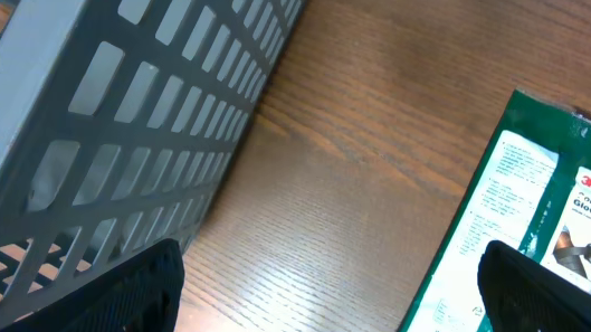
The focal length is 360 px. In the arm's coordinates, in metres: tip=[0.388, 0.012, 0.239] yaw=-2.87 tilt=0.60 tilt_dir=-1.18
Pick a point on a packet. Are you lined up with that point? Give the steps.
Packet: pixel (562, 187)
Going straight down, the gripper lands at: (347, 206)
Offset right in the picture ≈ 0.185 m
Offset up in the picture ≈ 0.019 m
Picture right, in the arm's axes = (cos(yaw), sin(yaw)) = (cos(-2.87), sin(-2.87)) = (-0.963, -0.268)
Picture up, in the arm's axes = (-sin(yaw), cos(yaw)) = (0.268, -0.963)
Move = offset right × picture right + offset up × picture up = 0.185 × (-0.963, -0.268) + 0.019 × (0.268, -0.963) = (-0.173, -0.068) m
Goal = tip + move = (0.388, 0.012) + (-0.173, -0.068) = (0.215, -0.056) m
Distance to move = √((-0.173)² + (-0.068)²) = 0.186 m
Lined up (within 0.02 m)? 0.186 ≥ 0.02, so no
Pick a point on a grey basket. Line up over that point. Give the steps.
Grey basket: pixel (127, 69)
Going straight down, the gripper lands at: (347, 206)
Offset right in the picture ≈ -0.075 m
Offset up in the picture ≈ 0.060 m
Picture right, in the arm's axes = (cos(yaw), sin(yaw)) = (cos(-2.87), sin(-2.87)) = (-0.963, -0.268)
Picture up, in the arm's axes = (-sin(yaw), cos(yaw)) = (0.268, -0.963)
Move = offset right × picture right + offset up × picture up = -0.075 × (-0.963, -0.268) + 0.060 × (0.268, -0.963) = (0.088, -0.038) m
Goal = tip + move = (0.388, 0.012) + (0.088, -0.038) = (0.476, -0.026) m
Distance to move = √(0.088² + (-0.038)²) = 0.096 m
Lined up before moving (within 0.02 m)? 0.096 ≥ 0.02, so no
